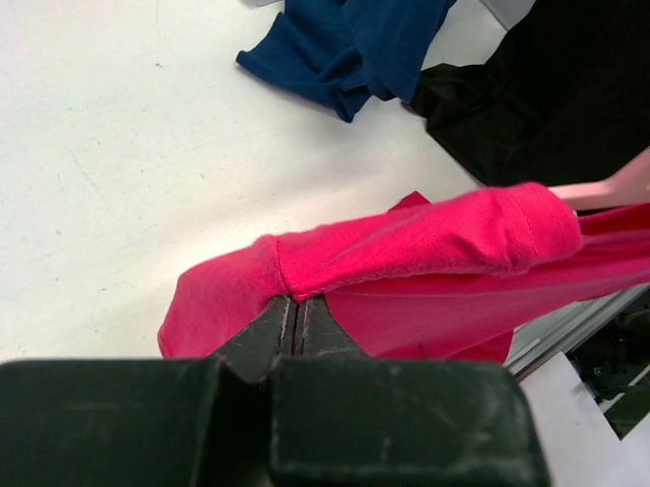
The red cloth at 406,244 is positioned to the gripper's right.
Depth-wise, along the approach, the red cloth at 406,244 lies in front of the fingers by 0.8 centimetres.
